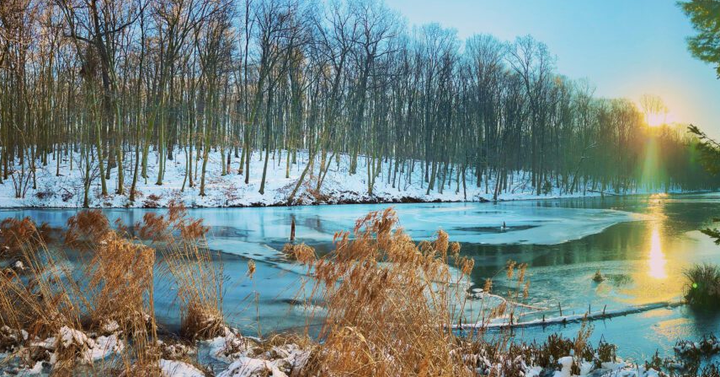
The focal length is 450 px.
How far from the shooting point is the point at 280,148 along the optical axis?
141ft

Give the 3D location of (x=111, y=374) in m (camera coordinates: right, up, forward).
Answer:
(-2.45, -1.84, 4.46)

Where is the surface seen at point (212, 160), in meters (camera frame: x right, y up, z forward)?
(-12.87, 2.42, 39.63)

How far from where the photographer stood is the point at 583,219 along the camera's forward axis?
2806cm

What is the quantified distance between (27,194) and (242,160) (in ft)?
46.5

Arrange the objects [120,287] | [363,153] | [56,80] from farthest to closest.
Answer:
[363,153] > [56,80] > [120,287]

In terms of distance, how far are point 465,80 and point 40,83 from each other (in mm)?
37884

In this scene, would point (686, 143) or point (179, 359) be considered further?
point (686, 143)

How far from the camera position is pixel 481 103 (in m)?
49.4

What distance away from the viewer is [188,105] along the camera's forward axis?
3504 centimetres

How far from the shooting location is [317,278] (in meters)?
4.79

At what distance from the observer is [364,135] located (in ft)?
167

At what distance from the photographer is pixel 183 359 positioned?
5228 mm

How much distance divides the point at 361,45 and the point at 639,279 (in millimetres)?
29393

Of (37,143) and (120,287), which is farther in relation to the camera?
(37,143)

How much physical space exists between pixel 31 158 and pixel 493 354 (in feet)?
116

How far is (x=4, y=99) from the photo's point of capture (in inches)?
1166

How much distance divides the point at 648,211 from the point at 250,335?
37.4 m

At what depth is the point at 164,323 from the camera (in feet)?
23.5

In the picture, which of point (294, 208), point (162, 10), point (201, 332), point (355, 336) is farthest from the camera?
point (294, 208)

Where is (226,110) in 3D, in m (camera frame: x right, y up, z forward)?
(-12.52, 7.25, 42.52)

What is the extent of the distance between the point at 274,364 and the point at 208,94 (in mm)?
32824

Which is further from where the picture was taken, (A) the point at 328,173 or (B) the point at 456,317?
(A) the point at 328,173
